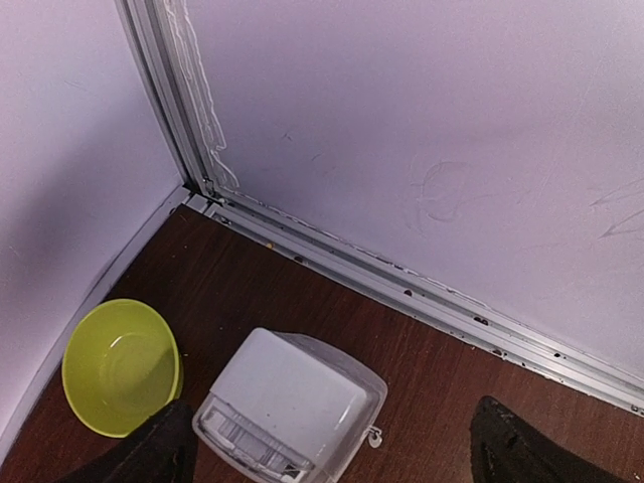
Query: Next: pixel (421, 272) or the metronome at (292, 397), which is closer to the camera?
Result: metronome at (292, 397)
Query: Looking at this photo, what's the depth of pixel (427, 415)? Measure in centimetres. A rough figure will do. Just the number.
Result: 25
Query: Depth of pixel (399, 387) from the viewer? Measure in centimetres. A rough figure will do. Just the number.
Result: 27
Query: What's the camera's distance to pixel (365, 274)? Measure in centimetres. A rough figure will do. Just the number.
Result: 37
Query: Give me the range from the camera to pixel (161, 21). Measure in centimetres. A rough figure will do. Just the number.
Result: 23
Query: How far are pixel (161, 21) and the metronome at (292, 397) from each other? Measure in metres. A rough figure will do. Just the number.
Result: 0.30
